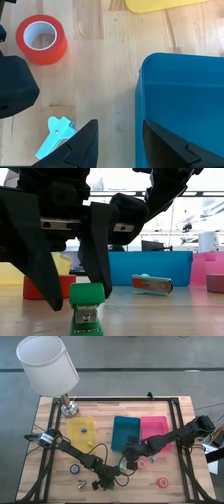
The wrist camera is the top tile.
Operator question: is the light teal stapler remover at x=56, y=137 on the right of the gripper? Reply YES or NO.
NO
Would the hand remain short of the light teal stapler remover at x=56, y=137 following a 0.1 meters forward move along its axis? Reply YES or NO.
NO
